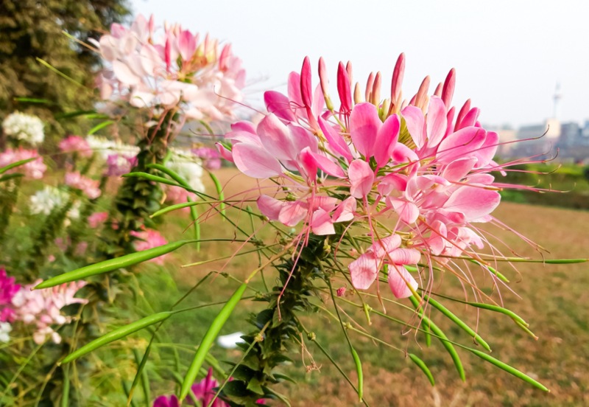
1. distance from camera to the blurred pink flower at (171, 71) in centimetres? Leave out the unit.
51.6
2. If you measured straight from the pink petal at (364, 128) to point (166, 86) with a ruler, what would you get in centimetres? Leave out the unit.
26.1
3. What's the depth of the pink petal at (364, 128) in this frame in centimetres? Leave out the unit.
29.0
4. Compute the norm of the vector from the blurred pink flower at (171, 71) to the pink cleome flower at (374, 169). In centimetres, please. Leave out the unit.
26.3
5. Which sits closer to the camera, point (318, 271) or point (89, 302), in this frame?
point (318, 271)
